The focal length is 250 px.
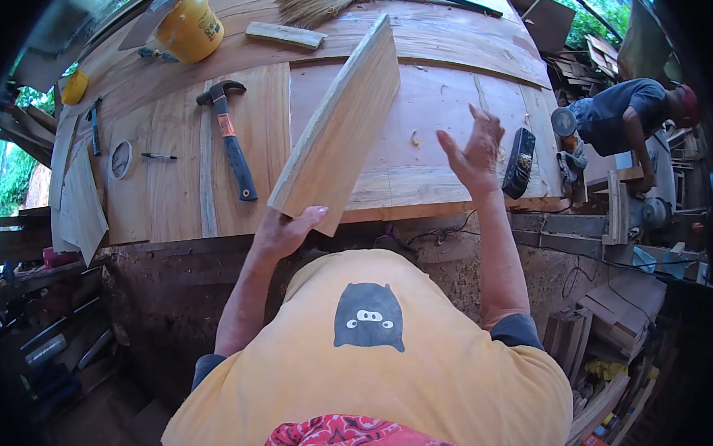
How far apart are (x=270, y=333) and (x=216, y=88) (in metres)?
0.560

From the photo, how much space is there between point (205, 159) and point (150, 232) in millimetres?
257

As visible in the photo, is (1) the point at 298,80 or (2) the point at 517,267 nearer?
(2) the point at 517,267

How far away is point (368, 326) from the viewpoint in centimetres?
22.9

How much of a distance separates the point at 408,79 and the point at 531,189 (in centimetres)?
46.3

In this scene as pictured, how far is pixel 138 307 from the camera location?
1163 millimetres

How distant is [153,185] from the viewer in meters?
0.476

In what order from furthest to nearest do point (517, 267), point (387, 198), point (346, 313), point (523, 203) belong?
1. point (523, 203)
2. point (387, 198)
3. point (517, 267)
4. point (346, 313)

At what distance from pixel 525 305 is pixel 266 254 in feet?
1.400

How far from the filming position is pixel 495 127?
33.9 cm

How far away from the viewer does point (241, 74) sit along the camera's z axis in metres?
0.489

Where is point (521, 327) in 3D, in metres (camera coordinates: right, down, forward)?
(0.210, 0.132, 0.236)

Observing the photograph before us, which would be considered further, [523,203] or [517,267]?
[523,203]

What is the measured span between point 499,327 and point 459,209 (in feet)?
1.214

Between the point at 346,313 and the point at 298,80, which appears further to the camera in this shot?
the point at 298,80

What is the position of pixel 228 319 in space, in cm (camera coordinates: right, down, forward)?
(-21.1, 15.9, 33.9)

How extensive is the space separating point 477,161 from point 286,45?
1.790 feet

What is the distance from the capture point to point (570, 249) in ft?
2.948

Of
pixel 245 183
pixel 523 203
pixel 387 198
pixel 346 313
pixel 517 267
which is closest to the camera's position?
pixel 346 313

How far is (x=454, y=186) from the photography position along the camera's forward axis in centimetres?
55.8

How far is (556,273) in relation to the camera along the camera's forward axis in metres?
1.456

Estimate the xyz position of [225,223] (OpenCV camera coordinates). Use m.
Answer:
(-0.295, 0.001, 0.496)

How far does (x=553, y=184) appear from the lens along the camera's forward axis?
581 millimetres
